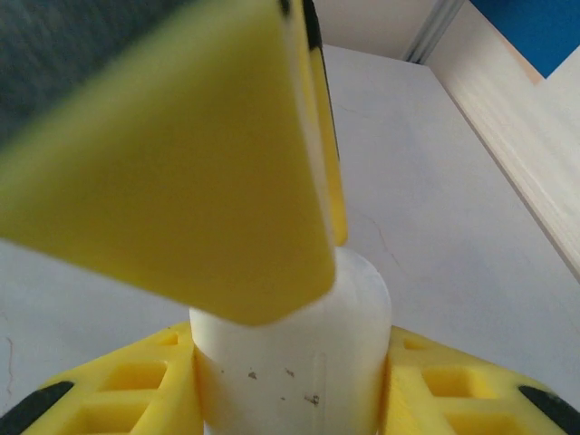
Relative to the camera, pixel <221, 351> sits at a depth of 7.0 centimeters.
distance from pixel <198, 337> to pixel <221, 351> is roughly 0.7 centimeters
From pixel <120, 322> to pixel <457, 302> it is 34.2 centimeters.
From the viewpoint of this photo, pixel <411, 374> is 6.7 centimeters away.
